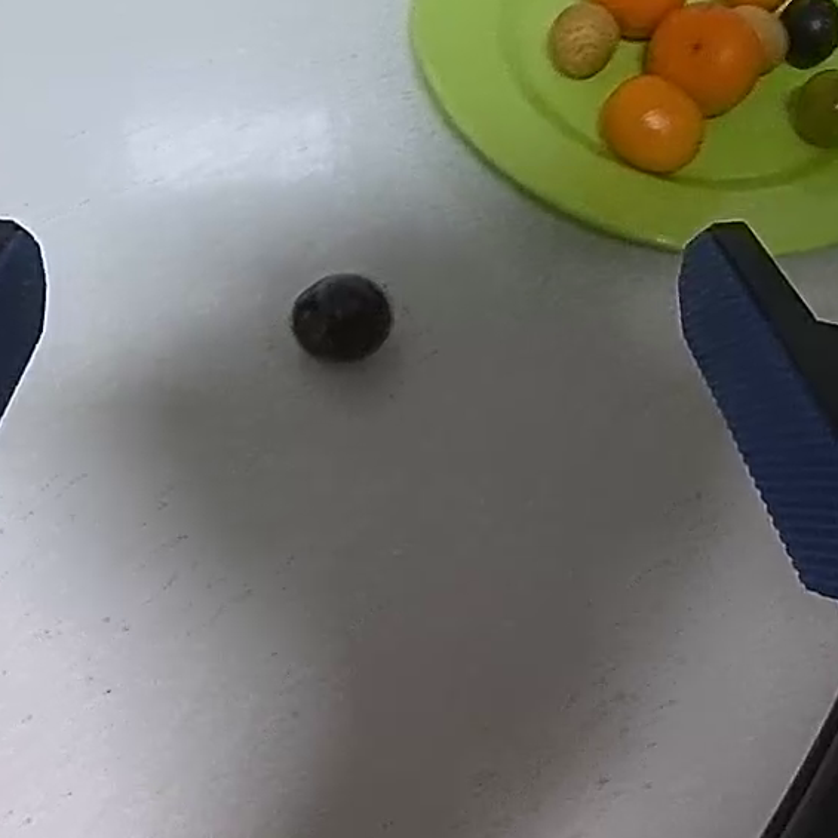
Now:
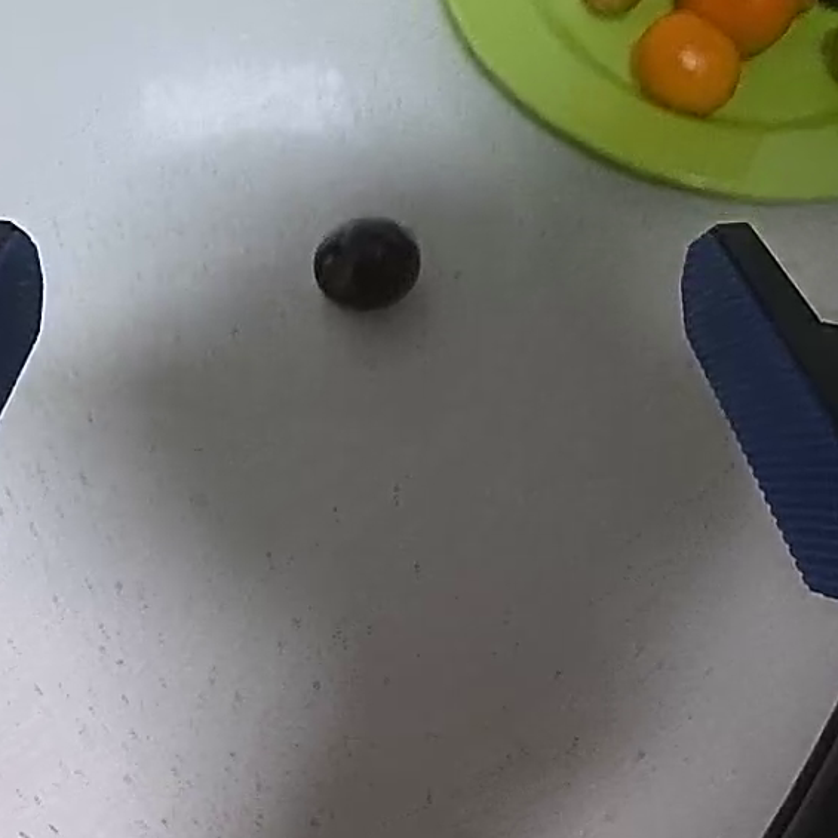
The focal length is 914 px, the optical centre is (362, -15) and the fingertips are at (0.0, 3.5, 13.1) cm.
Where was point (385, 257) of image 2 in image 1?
[360, 312]
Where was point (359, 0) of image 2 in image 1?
[337, 58]
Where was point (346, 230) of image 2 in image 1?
[322, 287]
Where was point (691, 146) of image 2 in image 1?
[656, 204]
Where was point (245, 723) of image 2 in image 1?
[225, 748]
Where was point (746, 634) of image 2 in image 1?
[711, 664]
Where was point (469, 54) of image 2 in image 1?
[442, 115]
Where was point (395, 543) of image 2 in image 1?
[369, 578]
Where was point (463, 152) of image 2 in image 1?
[436, 209]
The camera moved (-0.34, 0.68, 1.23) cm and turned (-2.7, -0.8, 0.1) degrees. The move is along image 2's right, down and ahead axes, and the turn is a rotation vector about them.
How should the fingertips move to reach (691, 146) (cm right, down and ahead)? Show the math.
In image 1: (656, 204)
Lens distortion: too large to triangulate
Depth by eye ≈ 26.4 cm
Right of the camera ≈ 10.1 cm
Down from the camera ≈ 4.9 cm
Offset = (right, down, depth) − fingertips = (10.1, 4.9, 26.4) − (0.0, 3.5, 13.1) = (10.1, 1.4, 13.3) cm
Between the fingers? no
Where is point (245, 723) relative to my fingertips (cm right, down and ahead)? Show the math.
In image 1: (225, 748)
Lens distortion: too large to triangulate
Depth by eye ≈ 15.4 cm
Right of the camera ≈ -2.6 cm
Down from the camera ≈ 16.5 cm
Offset = (right, down, depth) − fingertips = (-2.6, 16.5, 15.4) − (0.0, 3.5, 13.1) = (-2.6, 13.0, 2.3) cm
Between the fingers? no
